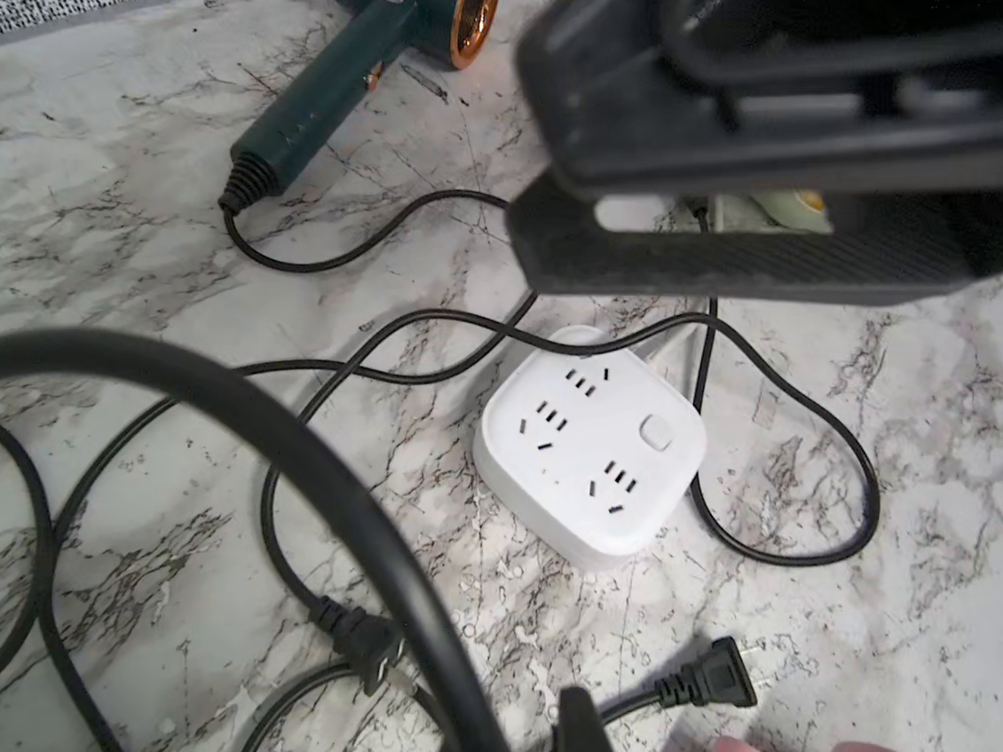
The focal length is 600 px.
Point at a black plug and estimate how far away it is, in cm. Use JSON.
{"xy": [710, 680], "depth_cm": 25.4}
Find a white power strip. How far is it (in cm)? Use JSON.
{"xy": [592, 439], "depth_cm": 27.8}
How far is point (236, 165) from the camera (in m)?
0.321
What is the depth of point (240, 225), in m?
0.327
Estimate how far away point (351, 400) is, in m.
0.293
